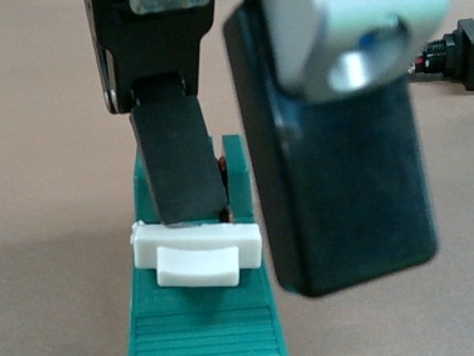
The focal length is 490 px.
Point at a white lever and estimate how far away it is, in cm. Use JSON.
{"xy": [197, 256], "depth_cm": 14.3}
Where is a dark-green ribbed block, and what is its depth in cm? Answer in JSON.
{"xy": [204, 336], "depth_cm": 13.4}
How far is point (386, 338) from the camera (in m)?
0.17
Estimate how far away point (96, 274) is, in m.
0.20
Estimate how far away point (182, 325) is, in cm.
13.8
